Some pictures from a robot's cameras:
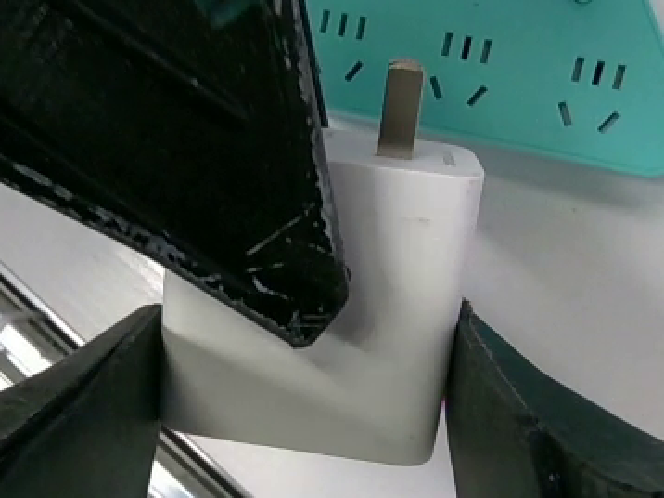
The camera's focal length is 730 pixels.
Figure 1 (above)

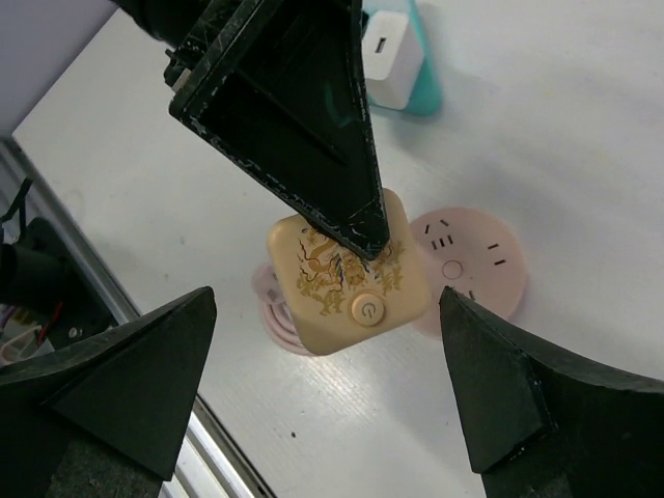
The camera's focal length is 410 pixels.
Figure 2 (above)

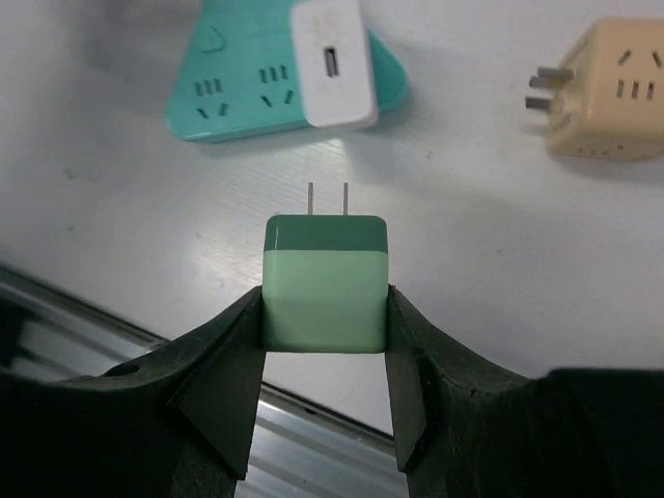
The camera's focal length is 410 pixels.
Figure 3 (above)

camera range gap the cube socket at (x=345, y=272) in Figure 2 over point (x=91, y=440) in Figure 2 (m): 0.078
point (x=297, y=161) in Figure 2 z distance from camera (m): 0.141
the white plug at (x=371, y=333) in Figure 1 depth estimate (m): 0.124
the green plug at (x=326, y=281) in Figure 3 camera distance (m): 0.131
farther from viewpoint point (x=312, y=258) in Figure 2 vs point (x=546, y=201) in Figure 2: point (x=546, y=201) in Figure 2
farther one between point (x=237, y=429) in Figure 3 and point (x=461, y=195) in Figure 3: point (x=461, y=195) in Figure 3
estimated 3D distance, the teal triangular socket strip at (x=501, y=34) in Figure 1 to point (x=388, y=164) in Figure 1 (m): 0.132
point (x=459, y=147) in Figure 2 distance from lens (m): 0.358
